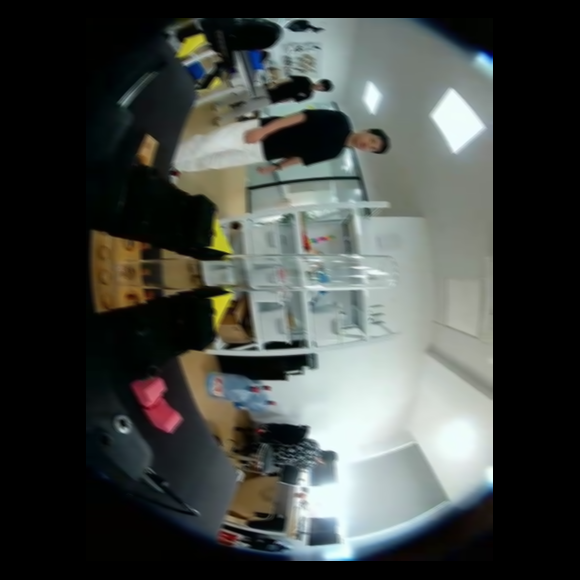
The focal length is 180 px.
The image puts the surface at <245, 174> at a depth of 3.03 meters.
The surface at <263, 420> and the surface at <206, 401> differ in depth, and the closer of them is the surface at <206, 401>.
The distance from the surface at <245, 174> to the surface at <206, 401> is 3.67 meters.
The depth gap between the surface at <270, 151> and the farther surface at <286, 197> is 2.14 meters.
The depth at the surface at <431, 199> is 1.58 meters.
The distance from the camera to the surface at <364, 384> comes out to 1.78 meters.
